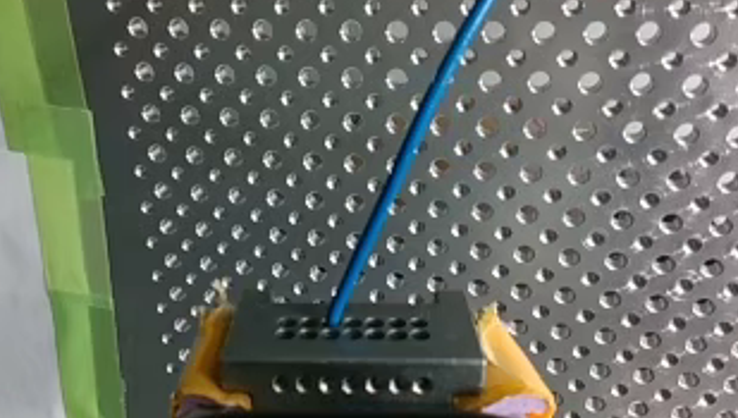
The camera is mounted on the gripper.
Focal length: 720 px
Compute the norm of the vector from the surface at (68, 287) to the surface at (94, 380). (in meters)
0.064
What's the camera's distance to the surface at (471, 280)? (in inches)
13.8
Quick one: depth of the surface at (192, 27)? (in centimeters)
32.5
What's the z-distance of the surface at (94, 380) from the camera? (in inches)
16.7
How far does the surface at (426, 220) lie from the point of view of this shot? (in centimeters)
34.1
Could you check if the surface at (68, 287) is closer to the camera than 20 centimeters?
No
